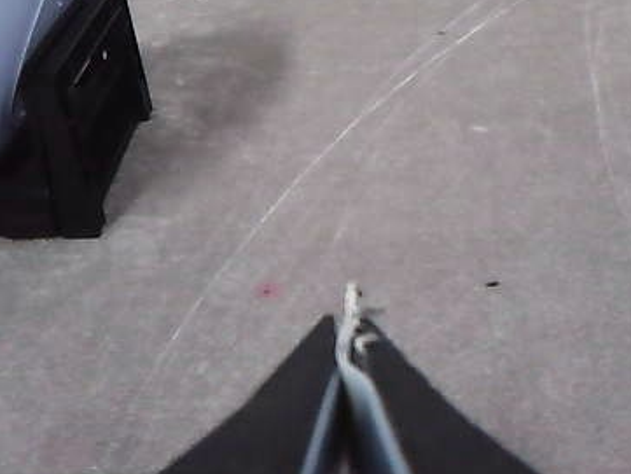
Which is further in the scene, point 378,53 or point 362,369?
point 378,53

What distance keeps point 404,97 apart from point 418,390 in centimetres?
35.0

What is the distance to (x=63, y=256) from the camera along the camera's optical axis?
1.144 ft

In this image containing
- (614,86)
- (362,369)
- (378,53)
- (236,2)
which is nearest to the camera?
(362,369)

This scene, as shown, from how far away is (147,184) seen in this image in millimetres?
389

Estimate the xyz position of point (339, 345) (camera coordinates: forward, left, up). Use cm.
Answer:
(11.6, -0.4, -1.6)

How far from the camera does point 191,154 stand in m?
0.41

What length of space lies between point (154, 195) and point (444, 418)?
302 millimetres

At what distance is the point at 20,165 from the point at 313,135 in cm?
14.5

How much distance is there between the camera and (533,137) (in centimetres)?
39.1

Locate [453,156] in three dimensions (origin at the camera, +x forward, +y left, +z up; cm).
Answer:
(38.3, -6.8, 3.9)

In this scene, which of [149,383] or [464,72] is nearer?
[149,383]

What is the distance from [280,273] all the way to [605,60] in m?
0.25

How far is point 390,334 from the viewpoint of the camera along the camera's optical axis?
29.4 centimetres

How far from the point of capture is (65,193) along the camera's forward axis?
0.35m

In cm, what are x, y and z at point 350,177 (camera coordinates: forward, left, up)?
(37.7, -1.7, 2.9)

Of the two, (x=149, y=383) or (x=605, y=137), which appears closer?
(x=149, y=383)

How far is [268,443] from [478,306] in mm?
222

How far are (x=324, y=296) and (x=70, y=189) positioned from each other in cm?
12.2

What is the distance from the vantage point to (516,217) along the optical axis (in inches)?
13.40

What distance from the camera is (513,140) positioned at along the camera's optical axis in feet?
1.28

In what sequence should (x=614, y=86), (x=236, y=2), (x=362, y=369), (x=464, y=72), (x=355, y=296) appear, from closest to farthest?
1. (x=362, y=369)
2. (x=355, y=296)
3. (x=614, y=86)
4. (x=464, y=72)
5. (x=236, y=2)

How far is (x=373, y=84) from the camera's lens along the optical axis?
1.479 feet
